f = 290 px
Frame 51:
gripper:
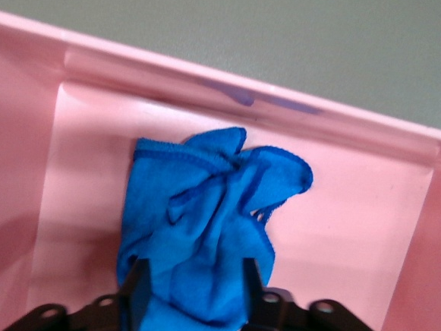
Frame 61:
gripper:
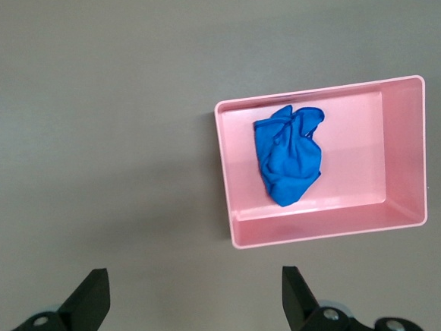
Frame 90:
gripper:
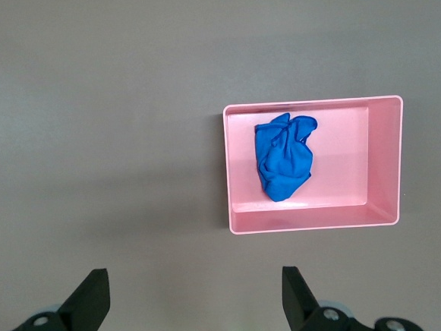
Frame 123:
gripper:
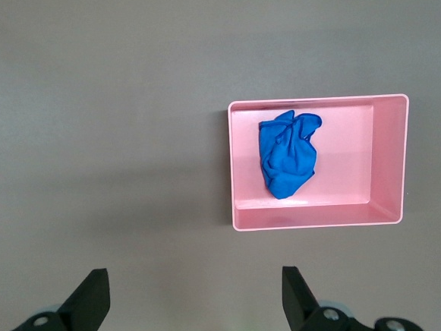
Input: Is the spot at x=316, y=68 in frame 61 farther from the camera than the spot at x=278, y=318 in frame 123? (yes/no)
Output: No
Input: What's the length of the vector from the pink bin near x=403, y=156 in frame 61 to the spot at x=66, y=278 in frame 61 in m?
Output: 0.691 m
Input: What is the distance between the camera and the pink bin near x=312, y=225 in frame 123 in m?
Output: 0.567 m
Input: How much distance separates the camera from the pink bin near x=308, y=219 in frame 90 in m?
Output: 0.599 m
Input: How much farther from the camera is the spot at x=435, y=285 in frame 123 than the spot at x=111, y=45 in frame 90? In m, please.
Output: 0.099 m
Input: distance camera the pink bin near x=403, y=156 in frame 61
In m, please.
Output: 0.513 m
